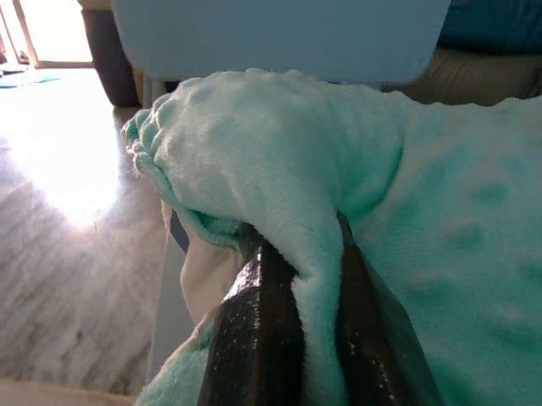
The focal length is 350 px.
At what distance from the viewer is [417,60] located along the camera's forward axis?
37.4cm

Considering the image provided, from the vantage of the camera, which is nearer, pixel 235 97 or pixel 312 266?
pixel 312 266

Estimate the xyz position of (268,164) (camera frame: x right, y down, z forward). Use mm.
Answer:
(-1, -9, 74)

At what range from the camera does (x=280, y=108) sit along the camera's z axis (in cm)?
9.4

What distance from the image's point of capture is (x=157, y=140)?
11.3 cm

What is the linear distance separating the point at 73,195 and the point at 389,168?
108.2 centimetres

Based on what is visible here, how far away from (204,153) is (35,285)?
79.4 cm

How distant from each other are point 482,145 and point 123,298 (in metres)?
0.72

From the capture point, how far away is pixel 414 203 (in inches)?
4.20

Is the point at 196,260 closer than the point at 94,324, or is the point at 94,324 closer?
the point at 196,260

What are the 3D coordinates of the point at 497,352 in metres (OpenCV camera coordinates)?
(0.052, 0.034, 0.080)

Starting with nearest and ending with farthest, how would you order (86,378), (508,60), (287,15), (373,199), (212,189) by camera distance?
(212,189) → (373,199) → (287,15) → (86,378) → (508,60)

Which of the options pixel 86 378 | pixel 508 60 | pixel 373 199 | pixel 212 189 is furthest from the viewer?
pixel 508 60

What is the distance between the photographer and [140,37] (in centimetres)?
31.6

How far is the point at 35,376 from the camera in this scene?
55.0 cm

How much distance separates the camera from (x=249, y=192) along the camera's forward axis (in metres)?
0.07

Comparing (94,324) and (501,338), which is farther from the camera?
(94,324)

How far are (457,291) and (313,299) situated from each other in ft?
0.16

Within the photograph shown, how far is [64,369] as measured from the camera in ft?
1.85

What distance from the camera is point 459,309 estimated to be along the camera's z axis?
0.09 meters

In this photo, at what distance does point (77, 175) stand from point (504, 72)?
1.22 meters

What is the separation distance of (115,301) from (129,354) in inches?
5.17

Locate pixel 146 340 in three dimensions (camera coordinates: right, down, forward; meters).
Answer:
(-0.231, 0.245, 0.622)
